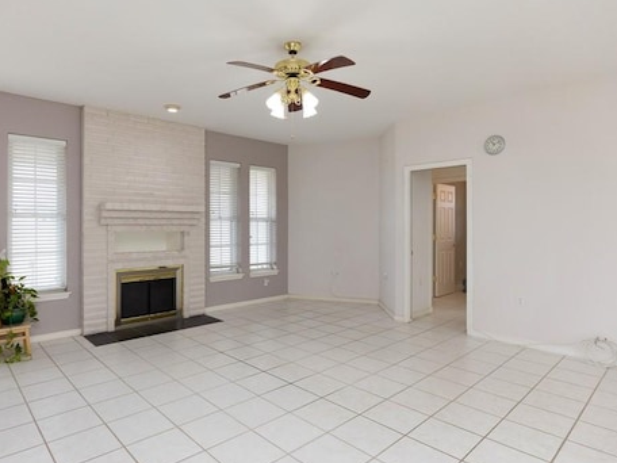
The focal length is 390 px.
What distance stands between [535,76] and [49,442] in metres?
5.03

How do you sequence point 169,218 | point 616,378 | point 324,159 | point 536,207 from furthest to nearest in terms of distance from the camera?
point 324,159 → point 169,218 → point 536,207 → point 616,378

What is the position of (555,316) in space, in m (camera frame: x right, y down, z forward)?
(2.58, 0.88, 4.47)

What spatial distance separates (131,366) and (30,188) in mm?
2401

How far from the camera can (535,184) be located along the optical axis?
178 inches

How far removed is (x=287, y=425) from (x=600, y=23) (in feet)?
11.8

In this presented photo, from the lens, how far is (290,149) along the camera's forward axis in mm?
7184

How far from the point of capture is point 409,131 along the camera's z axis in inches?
216

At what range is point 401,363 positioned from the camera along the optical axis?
4002 millimetres

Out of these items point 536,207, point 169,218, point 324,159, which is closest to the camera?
point 536,207

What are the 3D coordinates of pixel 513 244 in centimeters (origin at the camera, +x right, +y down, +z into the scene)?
(228, 13, 470)

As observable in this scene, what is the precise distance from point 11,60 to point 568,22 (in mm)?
4450

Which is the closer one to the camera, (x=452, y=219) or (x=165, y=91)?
(x=165, y=91)

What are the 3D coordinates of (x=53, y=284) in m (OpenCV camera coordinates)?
(-3.05, 0.64, 4.42)

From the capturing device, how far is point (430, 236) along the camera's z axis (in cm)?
636

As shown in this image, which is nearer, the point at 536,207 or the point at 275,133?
the point at 536,207

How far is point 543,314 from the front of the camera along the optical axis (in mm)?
4546

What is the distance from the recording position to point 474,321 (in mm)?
5017

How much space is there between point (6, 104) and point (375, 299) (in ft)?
19.1

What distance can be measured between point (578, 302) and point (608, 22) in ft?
8.77

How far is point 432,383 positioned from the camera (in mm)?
3521

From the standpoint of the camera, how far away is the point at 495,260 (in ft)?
15.9
